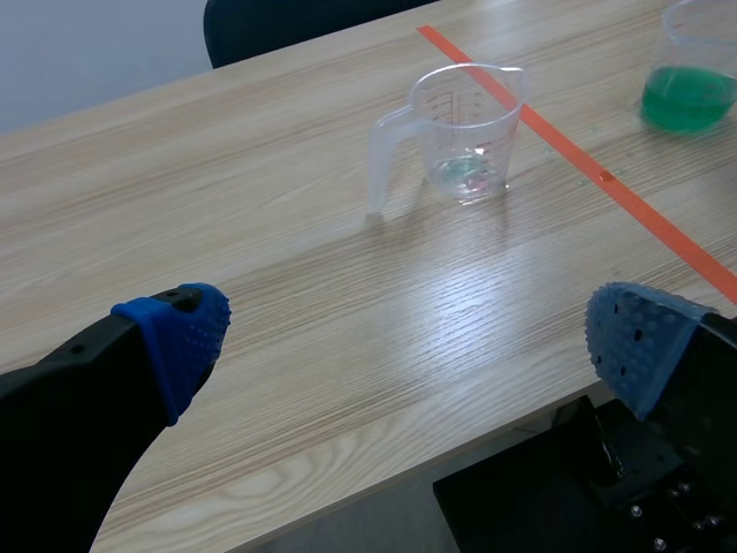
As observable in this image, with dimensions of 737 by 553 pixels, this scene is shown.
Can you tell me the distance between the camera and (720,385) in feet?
0.244

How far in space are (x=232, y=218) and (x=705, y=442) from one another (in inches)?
16.18

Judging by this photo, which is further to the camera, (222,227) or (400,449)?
(222,227)

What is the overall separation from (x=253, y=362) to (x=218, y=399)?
0.035m

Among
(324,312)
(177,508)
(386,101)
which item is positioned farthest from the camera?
(386,101)

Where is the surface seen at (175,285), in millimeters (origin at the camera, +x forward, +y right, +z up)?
(386, -168, 0)

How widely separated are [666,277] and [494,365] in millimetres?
151

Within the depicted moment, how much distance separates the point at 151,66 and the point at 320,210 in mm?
635

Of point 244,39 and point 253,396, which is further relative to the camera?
point 244,39

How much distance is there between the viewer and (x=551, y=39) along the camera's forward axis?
1.852 feet

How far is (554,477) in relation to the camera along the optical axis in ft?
1.541

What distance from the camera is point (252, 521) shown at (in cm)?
26.5

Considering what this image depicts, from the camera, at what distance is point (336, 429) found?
0.293 metres

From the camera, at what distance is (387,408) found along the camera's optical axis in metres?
0.298

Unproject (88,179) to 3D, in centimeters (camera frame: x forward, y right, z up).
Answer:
(49.7, -31.6, 11.8)

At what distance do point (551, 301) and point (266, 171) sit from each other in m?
0.305

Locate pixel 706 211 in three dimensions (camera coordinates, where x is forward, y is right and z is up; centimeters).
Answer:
(36.6, 27.3, 6.1)

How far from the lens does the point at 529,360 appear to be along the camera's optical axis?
1.007 ft

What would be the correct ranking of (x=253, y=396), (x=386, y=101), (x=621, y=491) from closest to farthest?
(x=253, y=396) → (x=621, y=491) → (x=386, y=101)

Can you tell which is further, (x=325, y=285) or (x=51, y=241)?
(x=51, y=241)

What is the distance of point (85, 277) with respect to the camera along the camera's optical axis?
404mm

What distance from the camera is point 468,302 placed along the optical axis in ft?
1.118

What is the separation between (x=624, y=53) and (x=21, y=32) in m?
0.810
